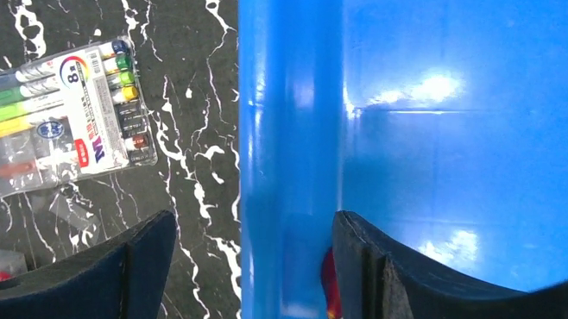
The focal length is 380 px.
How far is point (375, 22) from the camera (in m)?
0.25
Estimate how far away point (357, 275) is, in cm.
10.7
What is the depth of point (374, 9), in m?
0.24
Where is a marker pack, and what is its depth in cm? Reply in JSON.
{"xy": [63, 109], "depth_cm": 29.4}
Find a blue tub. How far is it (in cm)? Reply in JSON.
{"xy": [438, 92], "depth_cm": 24.4}
